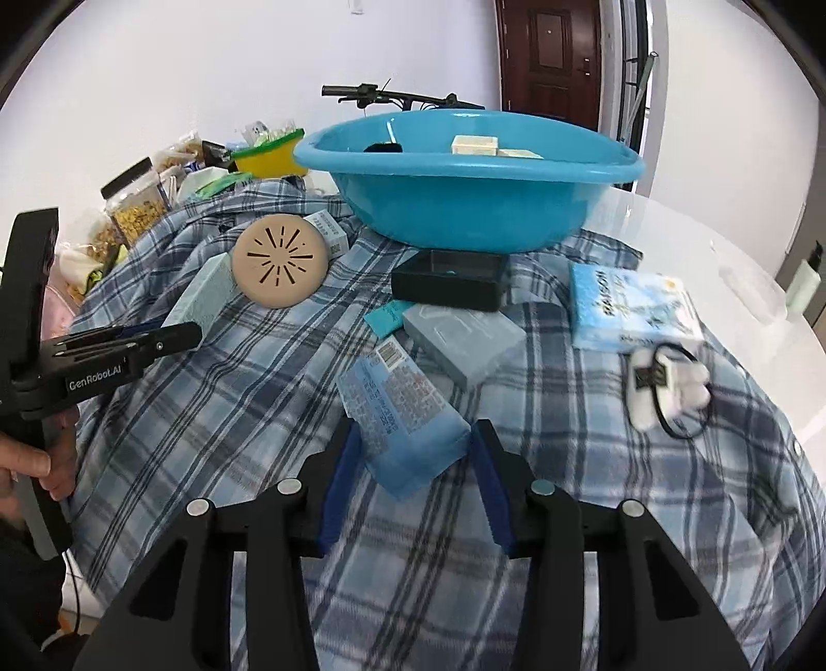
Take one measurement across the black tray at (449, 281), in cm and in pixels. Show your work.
Actual size ≈ 7.0 cm
Edges: (392, 271), (506, 284)
Apparent size = sqrt((506 - 392)^2 + (284 - 271)^2) = 115 px
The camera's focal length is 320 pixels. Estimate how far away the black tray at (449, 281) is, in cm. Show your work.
Depth = focal length * actual size / apparent size = 320 * 7.0 / 115 = 19.5 cm
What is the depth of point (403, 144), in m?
0.37
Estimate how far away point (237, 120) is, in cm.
62.2
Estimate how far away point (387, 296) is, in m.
0.24
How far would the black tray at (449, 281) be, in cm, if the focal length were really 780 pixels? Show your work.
Depth = focal length * actual size / apparent size = 780 * 7.0 / 115 = 47.5 cm
